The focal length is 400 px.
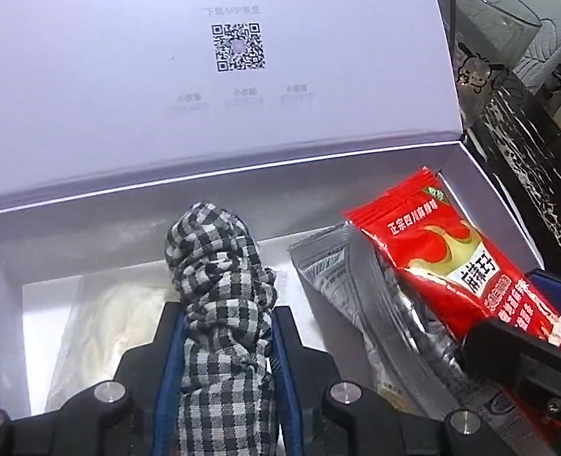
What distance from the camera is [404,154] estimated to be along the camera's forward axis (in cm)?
17.4

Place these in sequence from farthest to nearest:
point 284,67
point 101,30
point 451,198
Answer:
point 451,198
point 284,67
point 101,30

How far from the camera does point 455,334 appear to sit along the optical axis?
123mm

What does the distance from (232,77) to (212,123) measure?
0.062 feet

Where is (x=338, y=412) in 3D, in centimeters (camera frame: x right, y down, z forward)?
(1.3, 3.8, 7.6)

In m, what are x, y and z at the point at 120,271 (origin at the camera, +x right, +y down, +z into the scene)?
(-0.071, 0.020, 0.168)

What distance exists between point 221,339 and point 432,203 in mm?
100

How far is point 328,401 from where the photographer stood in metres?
0.079

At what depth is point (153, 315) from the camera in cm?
12.8

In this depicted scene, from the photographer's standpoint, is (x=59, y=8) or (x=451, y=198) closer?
(x=59, y=8)

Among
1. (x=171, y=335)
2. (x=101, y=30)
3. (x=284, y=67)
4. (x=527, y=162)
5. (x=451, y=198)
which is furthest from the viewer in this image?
(x=527, y=162)

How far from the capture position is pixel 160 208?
0.145m

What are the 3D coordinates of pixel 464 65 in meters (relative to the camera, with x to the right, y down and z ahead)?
(0.125, -0.104, 0.231)

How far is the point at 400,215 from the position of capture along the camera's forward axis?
0.479ft

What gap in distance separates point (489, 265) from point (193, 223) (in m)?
0.109

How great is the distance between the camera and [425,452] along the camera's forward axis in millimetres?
68

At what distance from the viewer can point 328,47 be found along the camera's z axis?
0.151m

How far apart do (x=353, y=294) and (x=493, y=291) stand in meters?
0.053

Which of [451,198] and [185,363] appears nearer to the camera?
[185,363]

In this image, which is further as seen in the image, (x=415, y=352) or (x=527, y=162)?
(x=527, y=162)

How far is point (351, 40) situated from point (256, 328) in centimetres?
12.2

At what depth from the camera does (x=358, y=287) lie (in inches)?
5.76

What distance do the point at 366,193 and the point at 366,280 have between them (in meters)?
0.061
